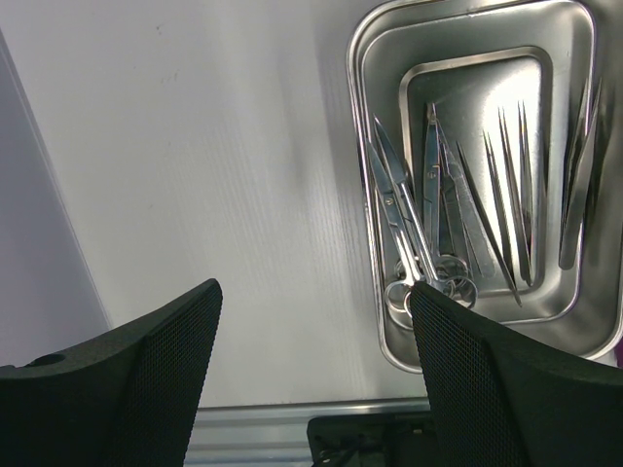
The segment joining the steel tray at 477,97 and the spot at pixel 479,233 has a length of 9 centimeters.
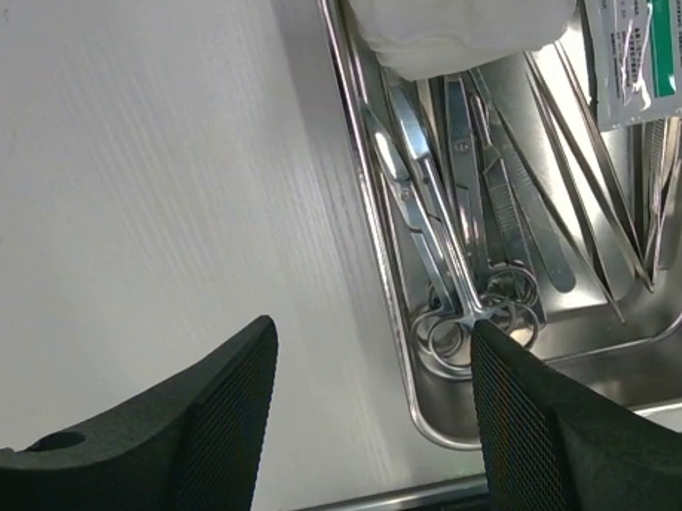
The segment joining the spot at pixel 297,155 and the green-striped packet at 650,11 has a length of 15 centimeters.
